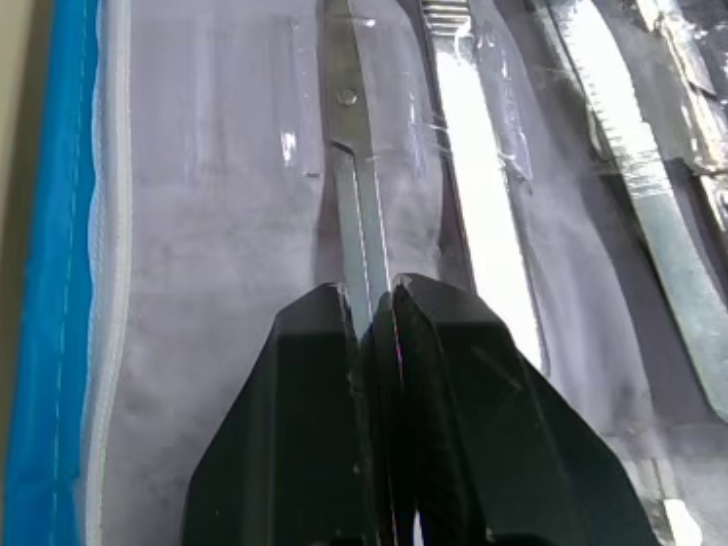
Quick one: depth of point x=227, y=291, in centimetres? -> That's 11.5cm.
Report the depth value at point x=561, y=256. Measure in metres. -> Depth: 0.125m.
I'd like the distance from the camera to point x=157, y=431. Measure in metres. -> It's roughly 0.105m from the lens.
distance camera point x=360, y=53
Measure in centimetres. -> Roughly 13.2cm.
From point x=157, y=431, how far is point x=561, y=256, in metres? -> I get 0.068m.
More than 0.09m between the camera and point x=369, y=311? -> Yes.
